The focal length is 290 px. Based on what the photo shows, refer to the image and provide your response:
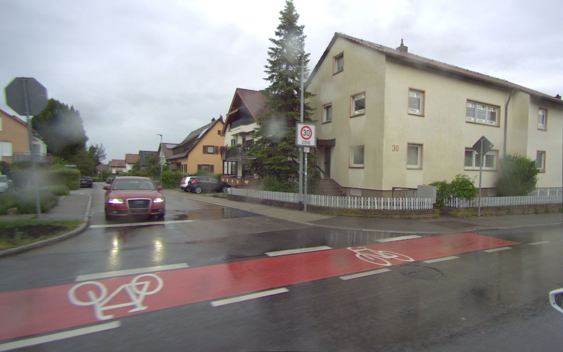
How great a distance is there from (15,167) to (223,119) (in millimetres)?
20274

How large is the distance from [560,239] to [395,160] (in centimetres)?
1752

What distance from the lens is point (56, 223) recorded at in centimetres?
696

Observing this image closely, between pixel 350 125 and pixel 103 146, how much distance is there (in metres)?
59.9

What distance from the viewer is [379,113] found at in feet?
47.8

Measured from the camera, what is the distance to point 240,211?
54.2 feet

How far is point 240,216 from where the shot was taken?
16271 millimetres

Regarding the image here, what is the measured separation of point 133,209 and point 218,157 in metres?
32.8

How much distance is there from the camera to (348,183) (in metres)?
16.8

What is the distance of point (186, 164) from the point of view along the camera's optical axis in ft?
131

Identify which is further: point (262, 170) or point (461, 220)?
point (262, 170)

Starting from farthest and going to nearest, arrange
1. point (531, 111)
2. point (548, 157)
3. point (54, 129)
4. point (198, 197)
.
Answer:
point (54, 129), point (548, 157), point (531, 111), point (198, 197)

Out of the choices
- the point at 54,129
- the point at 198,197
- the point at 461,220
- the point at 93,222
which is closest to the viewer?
the point at 93,222

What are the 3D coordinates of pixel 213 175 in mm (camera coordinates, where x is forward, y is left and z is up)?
(37819, 9175, 375)

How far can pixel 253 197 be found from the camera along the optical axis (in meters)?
15.3

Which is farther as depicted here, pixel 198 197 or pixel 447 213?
pixel 198 197

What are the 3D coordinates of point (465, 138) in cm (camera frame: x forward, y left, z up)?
(1783, -1122, 232)

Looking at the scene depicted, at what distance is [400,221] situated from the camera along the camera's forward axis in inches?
381

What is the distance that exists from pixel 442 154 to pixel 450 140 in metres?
1.08

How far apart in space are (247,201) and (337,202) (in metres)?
5.25

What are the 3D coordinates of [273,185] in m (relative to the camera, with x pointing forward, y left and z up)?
(16.43, 0.59, -0.41)

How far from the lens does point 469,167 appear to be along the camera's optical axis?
715 inches

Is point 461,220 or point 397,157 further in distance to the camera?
point 397,157
